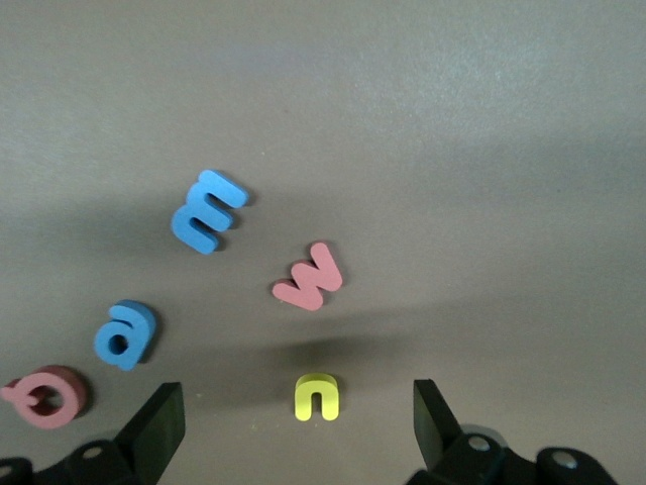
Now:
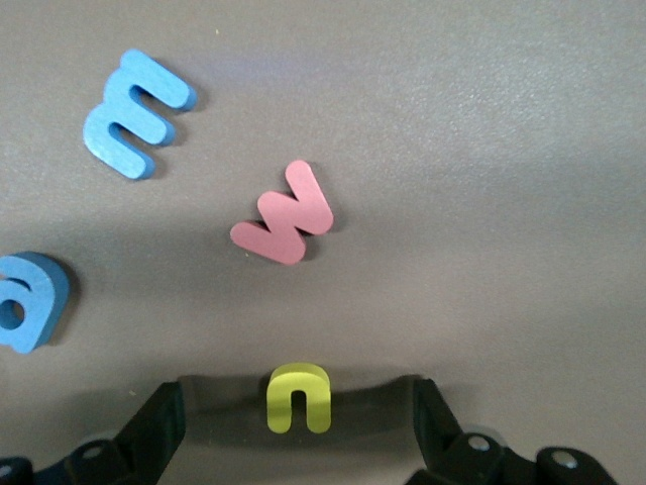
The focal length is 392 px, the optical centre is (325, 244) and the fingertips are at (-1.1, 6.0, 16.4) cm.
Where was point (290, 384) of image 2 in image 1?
[310, 388]
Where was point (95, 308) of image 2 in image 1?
[174, 338]
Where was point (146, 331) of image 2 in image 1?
[209, 353]
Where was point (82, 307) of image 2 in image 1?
[165, 338]
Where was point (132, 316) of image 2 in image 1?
[200, 343]
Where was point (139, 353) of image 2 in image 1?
[204, 368]
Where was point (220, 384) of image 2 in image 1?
[261, 387]
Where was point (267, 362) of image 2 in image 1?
[295, 372]
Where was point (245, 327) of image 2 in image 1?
[280, 350]
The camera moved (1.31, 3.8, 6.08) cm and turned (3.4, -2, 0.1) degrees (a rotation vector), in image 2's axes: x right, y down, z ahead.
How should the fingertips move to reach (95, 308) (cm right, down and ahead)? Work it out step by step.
In image 1: (174, 338)
Lens distortion: small
Without the rotation = (174, 338) rotated by (-3.4, 2, -0.1) degrees = (187, 362)
Disparity in x = 187 − 95 = 92 px
Pixels from centre = 187 − 325 = -138 px
Depth = (focal length × move right − pixels from centre × move ahead) / disparity = (392 × 1.31 − (-138) × 6.08) / 92 = (513.52 − (-839.04)) / 92 = 1352.56 / 92 = 14.7 cm
Right of the camera = (x − centre x) × depth / focal length = (95 − 325) × 14.7 / 392 = -8.6 cm
Down from the camera = (y − centre y) × depth / focal length = (308 − 244) × 14.7 / 392 = 2.4 cm
From the fingertips = (right, down, depth) − fingertips = (-8.6, 2.4, 14.7) − (-1.1, 6.0, 16.4) = (-7.5, -3.6, -1.7) cm
Would closing now pinch that exact spot? no
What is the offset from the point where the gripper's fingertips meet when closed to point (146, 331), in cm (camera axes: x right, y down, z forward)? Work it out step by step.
In image 1: (209, 353)
Lens distortion: small
Without the rotation = (209, 353) rotated by (-3.4, 2, -0.1) degrees = (222, 378)
Disparity in x = 222 − 146 = 76 px
Pixels from centre = 222 − 325 = -103 px
Depth = (focal length × move right − pixels from centre × move ahead) / disparity = (392 × 1.31 − (-103) × 6.08) / 76 = (513.52 − (-626.24)) / 76 = 1139.76 / 76 = 15.0 cm
Right of the camera = (x − centre x) × depth / focal length = (146 − 325) × 15.0 / 392 = -6.8 cm
Down from the camera = (y − centre y) × depth / focal length = (331 − 244) × 15.0 / 392 = 3.3 cm
From the fingertips = (right, down, depth) − fingertips = (-6.8, 3.3, 15.0) − (-1.1, 6.0, 16.4) = (-5.7, -2.7, -1.4) cm
Would closing now pinch that exact spot? no
